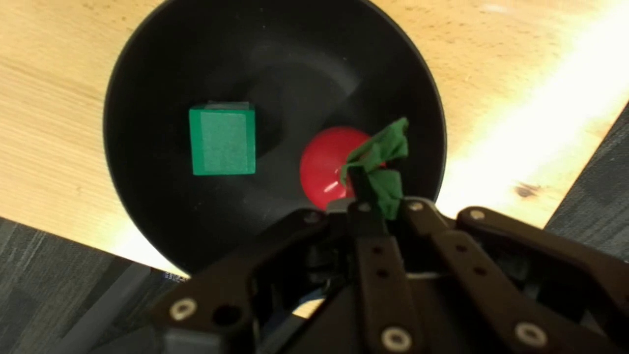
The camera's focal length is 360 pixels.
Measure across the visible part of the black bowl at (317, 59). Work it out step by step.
Actual size ~ 16.3 cm
Edge pixels: (107, 160), (423, 61)
Size in pixels = sqrt((423 - 107)**2 + (160 - 61)**2) = 331 px
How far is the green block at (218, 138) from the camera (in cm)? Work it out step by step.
Actual size ~ 3.7 cm
Edge pixels: (190, 139), (254, 138)
Size in pixels = sqrt((254 - 190)**2 + (139 - 138)**2) = 64 px
Distance from the camera = focal length * actual size / size in pixels = 360 * 3.7 / 64 = 20.8 cm
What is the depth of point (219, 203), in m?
0.246
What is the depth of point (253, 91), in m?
0.232
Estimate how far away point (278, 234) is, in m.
0.110
